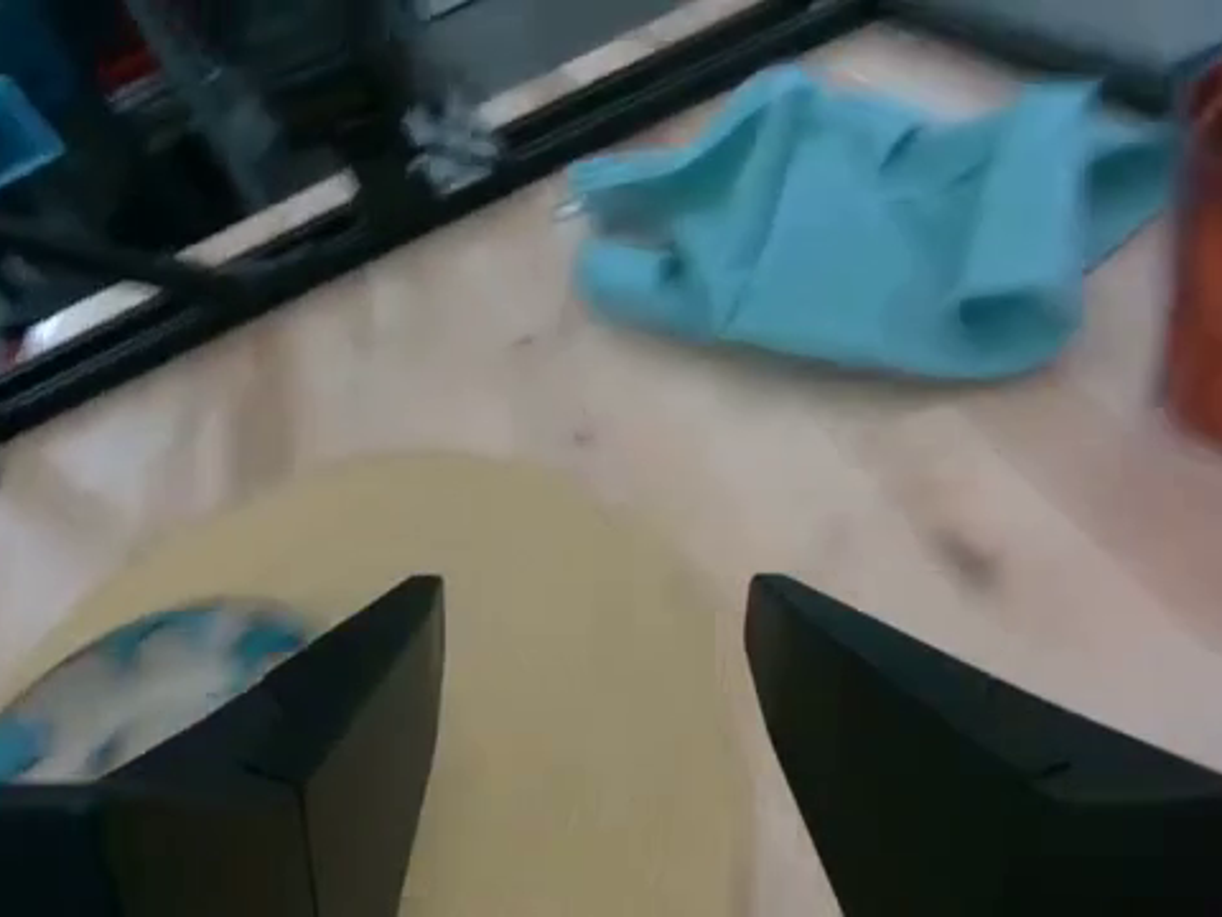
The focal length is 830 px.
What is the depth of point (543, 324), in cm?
47.1
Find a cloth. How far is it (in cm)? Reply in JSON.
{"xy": [864, 238], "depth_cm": 36.0}
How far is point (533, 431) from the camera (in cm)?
41.3
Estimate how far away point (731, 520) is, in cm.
33.4
